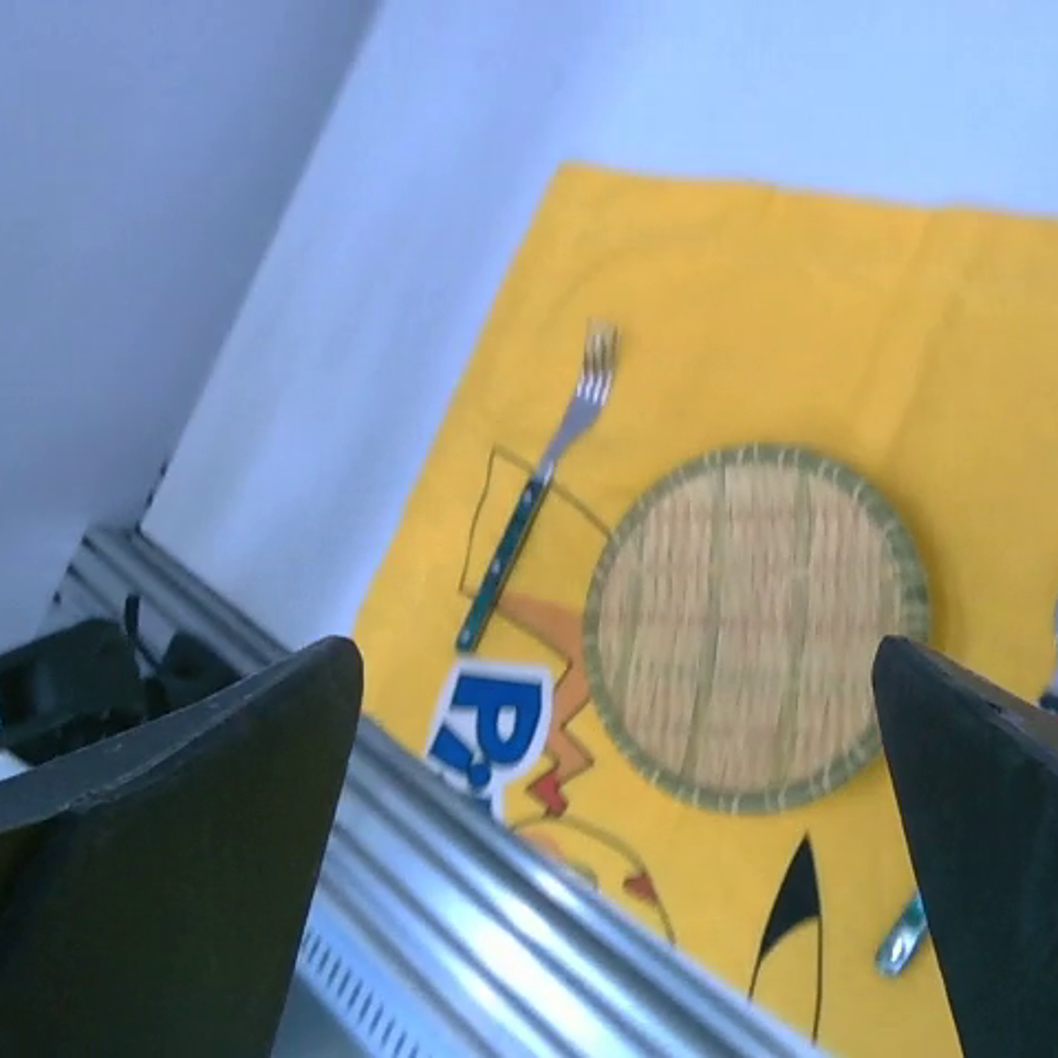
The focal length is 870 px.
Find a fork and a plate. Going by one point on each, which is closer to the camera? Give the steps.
Fork: pixel (600, 347), depth ≈ 53.0 cm
Plate: pixel (748, 594), depth ≈ 43.5 cm
Comparison: 43.5 < 53.0
Closer: plate
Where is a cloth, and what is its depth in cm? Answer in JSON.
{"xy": [1006, 369], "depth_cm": 40.0}
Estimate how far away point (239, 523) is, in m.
0.681
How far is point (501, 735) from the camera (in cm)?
50.0
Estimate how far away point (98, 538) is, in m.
0.783
